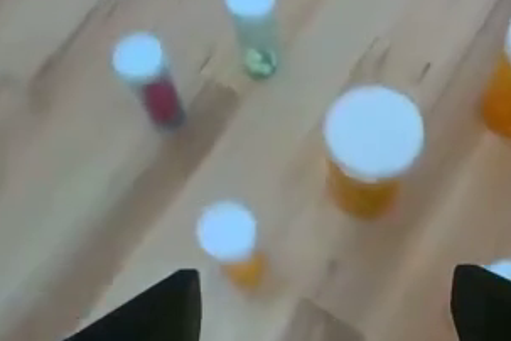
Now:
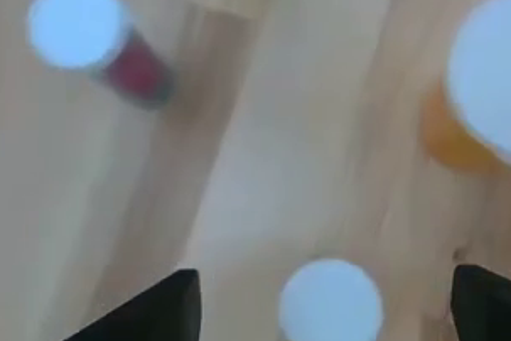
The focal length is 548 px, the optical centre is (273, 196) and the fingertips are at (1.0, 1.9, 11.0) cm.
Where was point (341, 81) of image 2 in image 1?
[286, 143]
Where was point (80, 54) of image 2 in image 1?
[135, 70]
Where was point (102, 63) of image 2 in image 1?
[144, 79]
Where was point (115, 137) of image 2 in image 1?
[134, 145]
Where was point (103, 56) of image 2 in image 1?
[147, 76]
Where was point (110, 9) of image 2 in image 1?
[159, 51]
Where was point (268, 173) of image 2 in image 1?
[224, 187]
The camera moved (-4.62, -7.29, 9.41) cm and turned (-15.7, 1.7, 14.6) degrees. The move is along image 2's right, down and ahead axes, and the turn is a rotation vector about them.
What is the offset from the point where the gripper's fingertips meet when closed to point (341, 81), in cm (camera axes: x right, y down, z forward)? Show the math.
Same point in image 1: (286, 143)
Lens distortion: small
Corrected for the turn = (286, 143) rotated by (15.7, -1.7, -14.6) degrees = (235, -15)
Parallax in x = 235 - 341 = -106 px
Pixels from centre = 235 - 273 = -38 px
Depth = (focal length * move right - pixels from centre * move ahead) / parallax = (548 * (-4.62) - (-38) * 9.41) / (-106) = (-2531.76 - (-357.58)) / (-106) = -2174.18 / (-106) = 20.5 cm
Right of the camera = (x - centre x) * depth / focal length = (341 - 273) * 20.5 / 548 = 2.5 cm
Down from the camera = (y - centre y) * depth / focal length = (81 - 196) * 20.5 / 548 = -4.3 cm
From the fingertips = (right, down, depth) - fingertips = (2.5, -4.3, 20.5) - (1.0, 1.9, 11.0) = (1.5, -6.2, 9.5) cm
If I closed now, would that point be between the fingertips? no
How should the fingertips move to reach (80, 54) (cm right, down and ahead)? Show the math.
Same point in image 1: (135, 70)
Lens distortion: small
Corrected for the turn = (135, 70) rotated by (15.7, -1.7, -14.6) degrees = (52, -56)
Parallax in y = -56 - 54 = -110 px
Pixels from centre = -56 - 196 = -252 px
Depth = (focal length * move down - pixels from centre * move ahead) / parallax = (548 * (-7.29) - (-252) * 9.41) / (-110) = (-3994.92 - (-2371.32)) / (-110) = -1623.6 / (-110) = 14.8 cm
Right of the camera = (x - centre x) * depth / focal length = (80 - 273) * 14.8 / 548 = -5.2 cm
Down from the camera = (y - centre y) * depth / focal length = (54 - 196) * 14.8 / 548 = -3.8 cm
From the fingertips = (right, down, depth) - fingertips = (-5.2, -3.8, 14.8) - (1.0, 1.9, 11.0) = (-6.2, -5.7, 3.8) cm
If I closed now, would that point be between the fingertips? no
